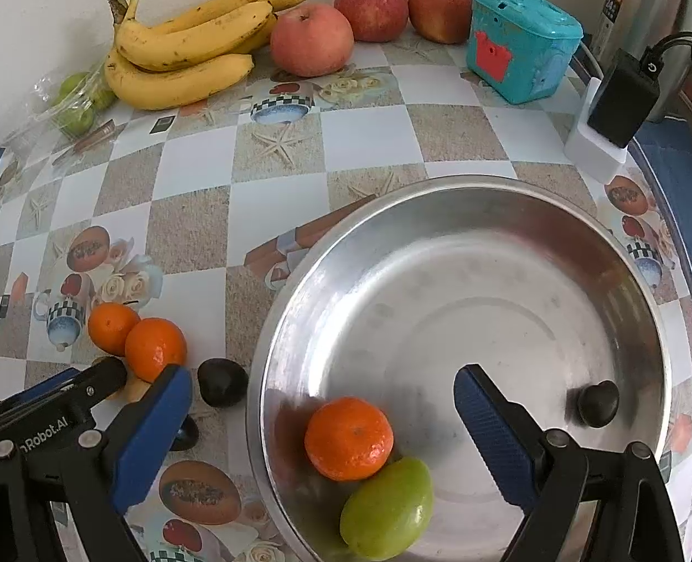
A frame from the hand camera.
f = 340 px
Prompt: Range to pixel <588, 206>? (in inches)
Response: 7.8 inches

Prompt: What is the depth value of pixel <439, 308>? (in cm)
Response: 18.0 centimeters

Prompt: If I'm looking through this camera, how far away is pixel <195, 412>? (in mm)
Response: 167 millimeters

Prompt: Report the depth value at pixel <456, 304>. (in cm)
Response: 18.0 centimeters

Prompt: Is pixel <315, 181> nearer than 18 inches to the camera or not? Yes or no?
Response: Yes

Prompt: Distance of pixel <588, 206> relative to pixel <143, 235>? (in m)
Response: 0.323 meters

